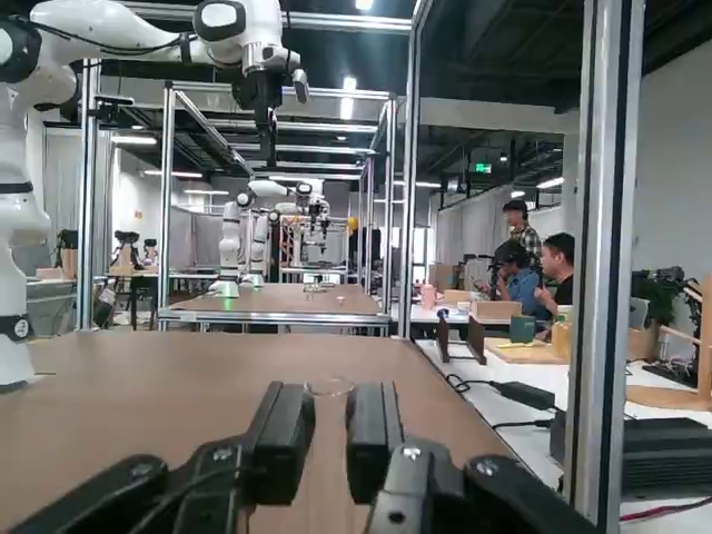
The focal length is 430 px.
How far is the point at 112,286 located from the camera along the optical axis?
4.802m

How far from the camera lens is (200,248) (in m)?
5.673

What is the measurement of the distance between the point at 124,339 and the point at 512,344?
52.10 inches

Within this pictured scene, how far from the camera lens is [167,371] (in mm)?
1058

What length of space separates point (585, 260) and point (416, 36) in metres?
1.420

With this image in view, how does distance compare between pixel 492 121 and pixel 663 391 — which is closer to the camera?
pixel 663 391

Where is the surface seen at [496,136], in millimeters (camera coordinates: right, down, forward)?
(1963, -1938, 6135)

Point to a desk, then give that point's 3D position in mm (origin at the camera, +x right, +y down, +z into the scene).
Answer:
(523,353), at (526, 262, 1376)

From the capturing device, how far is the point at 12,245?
0.936 meters

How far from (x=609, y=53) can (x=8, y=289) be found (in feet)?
3.559

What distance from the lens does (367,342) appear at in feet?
5.000

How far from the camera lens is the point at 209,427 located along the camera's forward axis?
28.24 inches

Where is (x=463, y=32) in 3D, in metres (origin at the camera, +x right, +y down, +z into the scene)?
(1.041, -2.396, 4.282)

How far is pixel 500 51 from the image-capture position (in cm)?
450.3

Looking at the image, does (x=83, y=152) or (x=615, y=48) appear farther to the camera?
(x=83, y=152)

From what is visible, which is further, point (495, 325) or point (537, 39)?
point (537, 39)

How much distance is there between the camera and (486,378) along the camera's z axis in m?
1.110
